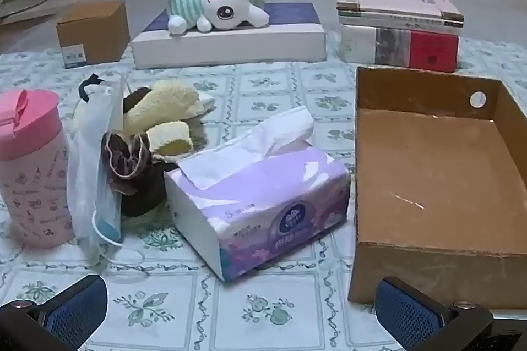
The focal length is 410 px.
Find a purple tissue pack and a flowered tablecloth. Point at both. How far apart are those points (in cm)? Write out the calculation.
Purple tissue pack: pixel (270, 208), depth ≈ 31.5 cm
Flowered tablecloth: pixel (276, 312), depth ≈ 30.6 cm
Offset in the image plane ≈ 8.1 cm
Depth offset = 31.5 − 30.6 = 0.9 cm
Distance = √(offset in the image plane² + depth offset²) = √(8.1² + 0.9²) = 8.1 cm
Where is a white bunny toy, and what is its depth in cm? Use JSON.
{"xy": [212, 1], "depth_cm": 68.2}
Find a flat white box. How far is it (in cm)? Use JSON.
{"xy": [232, 45], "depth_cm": 70.9}
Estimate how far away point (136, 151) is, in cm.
36.2
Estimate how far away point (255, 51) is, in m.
0.710
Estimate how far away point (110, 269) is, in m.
0.351
